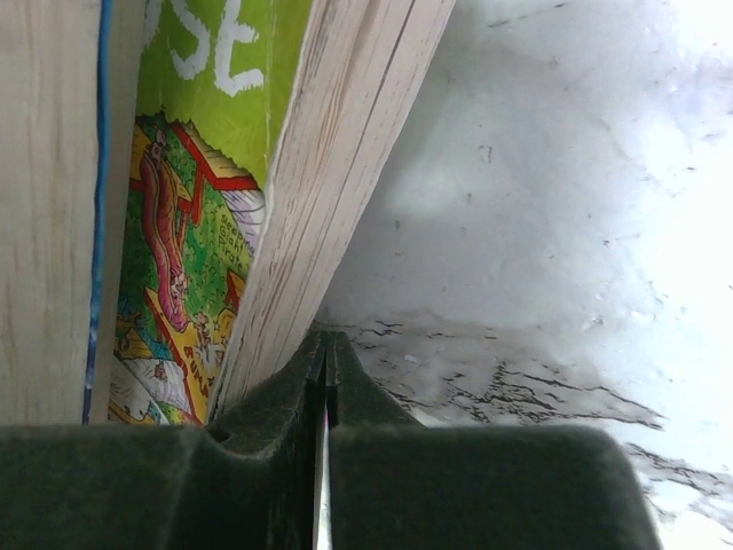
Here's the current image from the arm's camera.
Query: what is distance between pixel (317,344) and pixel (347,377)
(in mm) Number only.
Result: 25
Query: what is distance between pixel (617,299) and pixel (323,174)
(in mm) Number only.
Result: 73
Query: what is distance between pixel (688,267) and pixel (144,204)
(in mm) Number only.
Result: 116
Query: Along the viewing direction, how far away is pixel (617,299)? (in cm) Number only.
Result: 11
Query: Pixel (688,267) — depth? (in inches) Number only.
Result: 4
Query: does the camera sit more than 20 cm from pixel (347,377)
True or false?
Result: false
